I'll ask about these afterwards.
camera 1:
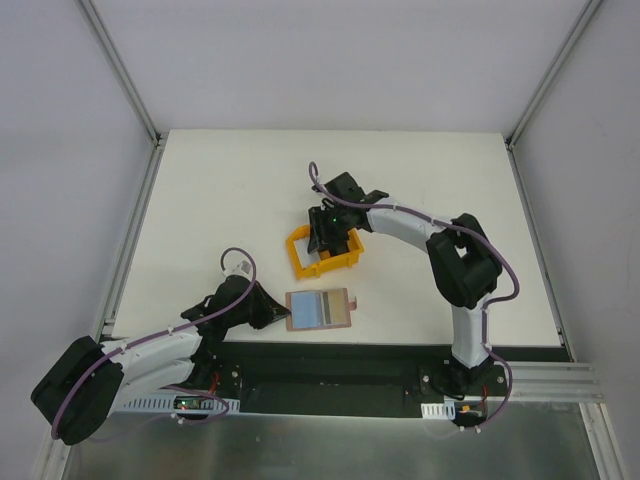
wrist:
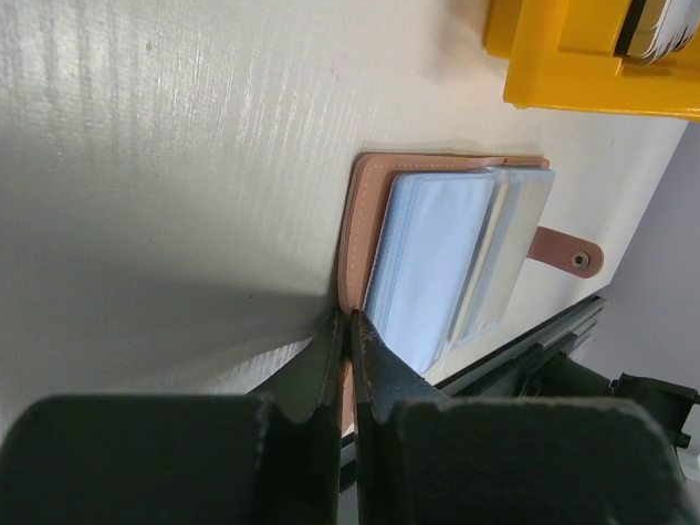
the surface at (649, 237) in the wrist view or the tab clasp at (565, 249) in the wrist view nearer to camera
the tab clasp at (565, 249) in the wrist view
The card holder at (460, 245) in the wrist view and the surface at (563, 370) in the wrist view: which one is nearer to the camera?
the card holder at (460, 245) in the wrist view
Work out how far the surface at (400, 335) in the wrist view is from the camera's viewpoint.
~170 millimeters
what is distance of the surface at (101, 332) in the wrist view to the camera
~87 millimeters
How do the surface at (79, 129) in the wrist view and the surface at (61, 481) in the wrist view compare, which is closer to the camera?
the surface at (61, 481) in the wrist view
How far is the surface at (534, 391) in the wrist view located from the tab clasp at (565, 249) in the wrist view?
~282 millimeters
